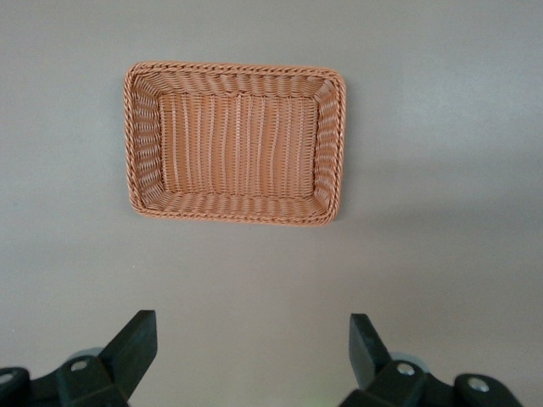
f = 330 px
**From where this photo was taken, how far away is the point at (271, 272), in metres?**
Somewhere near 0.622 metres.

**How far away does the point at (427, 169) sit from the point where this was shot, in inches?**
Maybe 22.7 inches.

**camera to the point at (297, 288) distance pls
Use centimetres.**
I'd say 62.6 centimetres.

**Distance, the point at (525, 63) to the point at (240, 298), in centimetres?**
It comes to 64.1 centimetres.

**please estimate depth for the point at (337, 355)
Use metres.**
It's 0.648 metres away.

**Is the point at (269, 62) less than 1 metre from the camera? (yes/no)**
Yes

